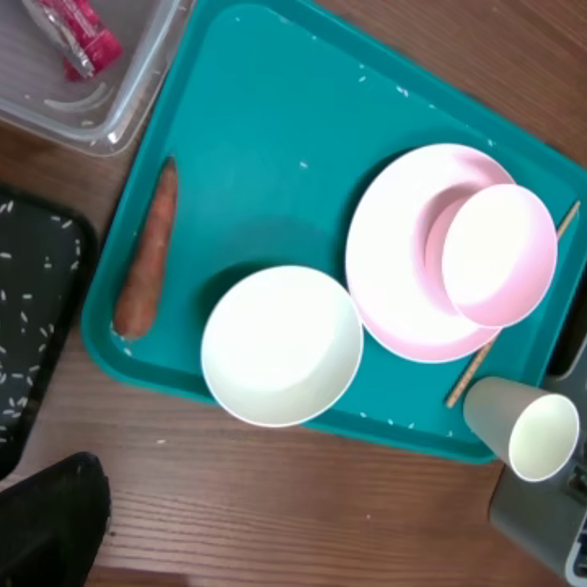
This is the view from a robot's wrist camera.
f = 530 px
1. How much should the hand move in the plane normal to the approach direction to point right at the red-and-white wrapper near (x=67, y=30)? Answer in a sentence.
In the gripper's frame, pointing the fingers straight at the red-and-white wrapper near (x=67, y=30) calls for a shift of 17 centimeters to the left and 8 centimeters up.
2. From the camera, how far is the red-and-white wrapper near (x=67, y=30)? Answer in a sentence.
The red-and-white wrapper near (x=67, y=30) sits about 30 centimeters away.
